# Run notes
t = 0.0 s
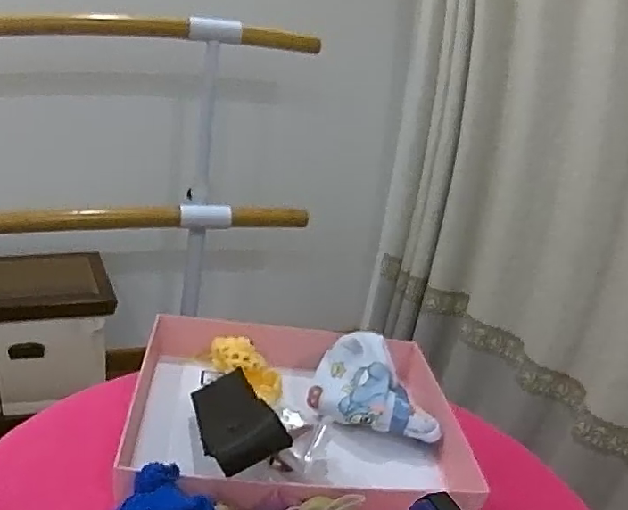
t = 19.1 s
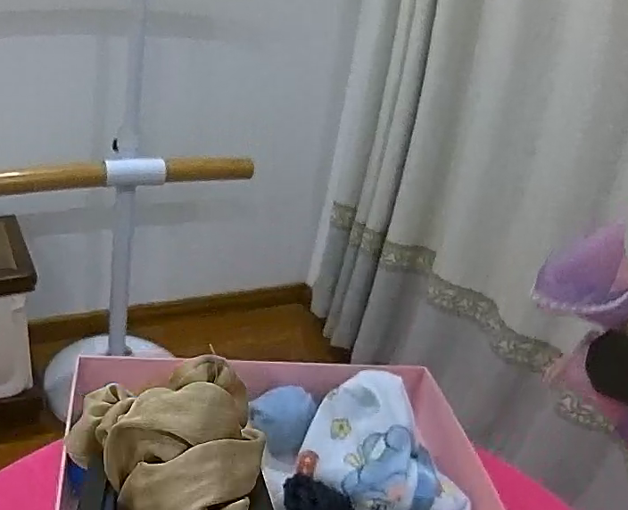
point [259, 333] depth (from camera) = 6 ft
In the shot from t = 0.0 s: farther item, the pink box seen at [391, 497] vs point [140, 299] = point [140, 299]
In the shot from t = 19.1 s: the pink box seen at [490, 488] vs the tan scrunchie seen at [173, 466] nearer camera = the tan scrunchie
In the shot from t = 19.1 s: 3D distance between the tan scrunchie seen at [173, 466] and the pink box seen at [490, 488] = 1 ft
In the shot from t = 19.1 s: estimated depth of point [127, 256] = 4 ft
